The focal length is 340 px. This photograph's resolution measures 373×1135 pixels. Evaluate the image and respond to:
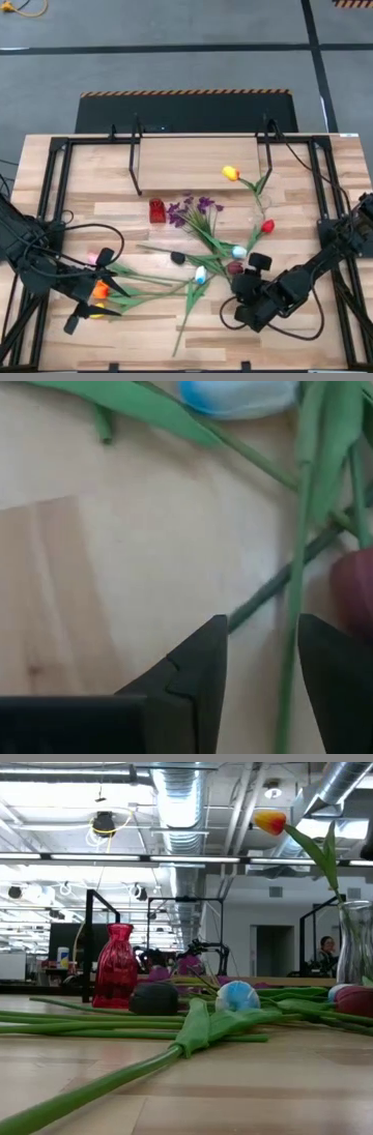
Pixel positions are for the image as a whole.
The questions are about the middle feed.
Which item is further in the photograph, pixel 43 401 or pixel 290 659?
pixel 43 401

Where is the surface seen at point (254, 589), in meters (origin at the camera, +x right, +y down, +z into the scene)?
(0.026, 0.008, 0.124)

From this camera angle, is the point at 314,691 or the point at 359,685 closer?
the point at 359,685

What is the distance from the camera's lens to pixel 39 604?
0.401 feet

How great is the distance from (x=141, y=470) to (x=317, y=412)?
0.239ft

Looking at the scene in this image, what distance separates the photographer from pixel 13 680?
115mm

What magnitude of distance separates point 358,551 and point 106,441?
0.345ft

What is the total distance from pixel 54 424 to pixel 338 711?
14.2cm

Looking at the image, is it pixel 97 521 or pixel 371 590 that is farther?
pixel 97 521

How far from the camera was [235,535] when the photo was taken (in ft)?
0.426

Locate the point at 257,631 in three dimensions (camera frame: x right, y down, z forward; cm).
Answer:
(2.6, 2.3, 12.0)

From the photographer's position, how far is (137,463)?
5.41 inches

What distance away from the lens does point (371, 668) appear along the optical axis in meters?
0.064

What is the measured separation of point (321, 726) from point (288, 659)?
0.116 ft

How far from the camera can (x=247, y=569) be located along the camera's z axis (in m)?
0.126

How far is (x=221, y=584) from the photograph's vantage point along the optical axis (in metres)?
0.125

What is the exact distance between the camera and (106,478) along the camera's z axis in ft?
0.444

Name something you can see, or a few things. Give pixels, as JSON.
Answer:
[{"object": "thin green stem", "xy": [290, 639]}]
